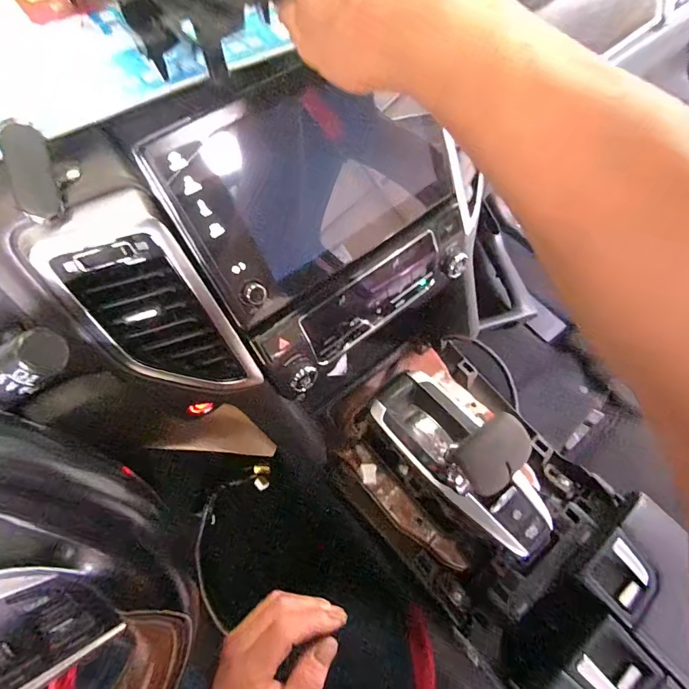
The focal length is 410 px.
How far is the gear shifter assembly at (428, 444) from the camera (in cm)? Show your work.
Endpoints: (387, 385), (550, 543)
Physical span ≈ 23.9 cm
Apparent span = √((550 − 387)² + (543 − 385)²) = 227 px
Depth = focal length × physical span ÷ apparent span = 410 × 23.9 ÷ 227 = 43.2 cm
